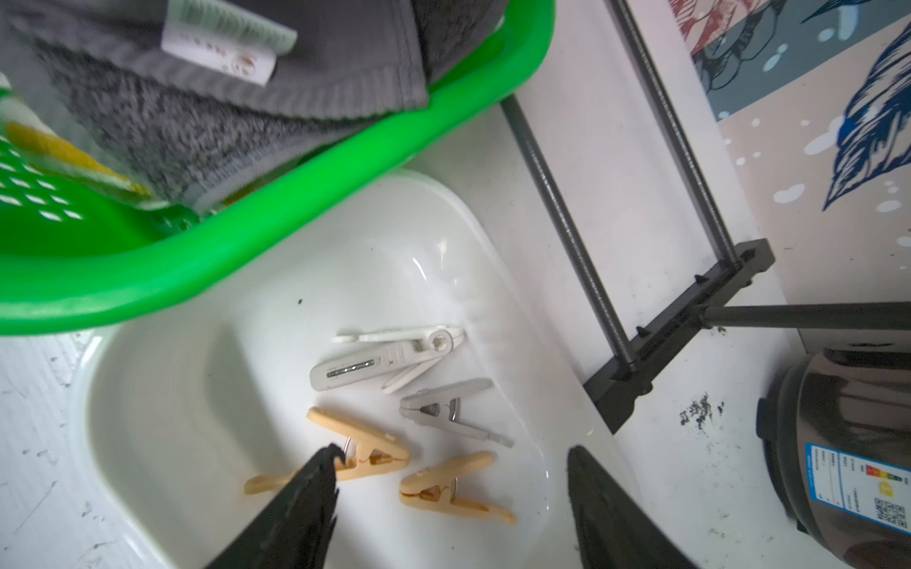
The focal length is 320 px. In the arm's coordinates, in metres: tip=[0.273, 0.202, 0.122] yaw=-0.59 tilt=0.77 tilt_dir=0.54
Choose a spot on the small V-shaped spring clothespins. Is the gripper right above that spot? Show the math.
Small V-shaped spring clothespins: pixel (365, 366)
Where the gripper would land: (386, 409)
Gap right in the picture ≈ -0.016 m
Gap up in the picture ≈ 0.023 m
Picture right, in the arm's axes = (cos(yaw), sin(yaw)) = (cos(-0.59), sin(-0.59)) = (0.831, -0.556)
Picture up, in the arm's axes = (-sin(yaw), cos(yaw)) = (0.556, 0.831)
Move = gap right × picture right + gap up × picture up = -0.016 × (0.831, -0.556) + 0.023 × (0.556, 0.831) = (-0.001, 0.028) m
Target = tip + move = (0.273, 0.202) + (-0.001, 0.028) = (0.272, 0.230) m
Length of the move = √((-0.001)² + 0.028²) = 0.028 m
Lined up (within 0.02 m)? 0.028 ≥ 0.02, so no
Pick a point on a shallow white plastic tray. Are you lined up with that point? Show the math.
Shallow white plastic tray: pixel (163, 394)
Where the gripper would land: (386, 409)
Gap right in the picture ≈ -0.099 m
Gap up in the picture ≈ 0.013 m
Picture right, in the arm's axes = (cos(yaw), sin(yaw)) = (cos(-0.59), sin(-0.59)) = (0.831, -0.556)
Picture up, in the arm's axes = (-sin(yaw), cos(yaw)) = (0.556, 0.831)
Move = gap right × picture right + gap up × picture up = -0.099 × (0.831, -0.556) + 0.013 × (0.556, 0.831) = (-0.075, 0.066) m
Target = tip + move = (0.273, 0.202) + (-0.075, 0.066) = (0.198, 0.268) m
Length of the move = √((-0.075)² + 0.066²) = 0.100 m
Lined up (within 0.02 m)? 0.100 ≥ 0.02, so no
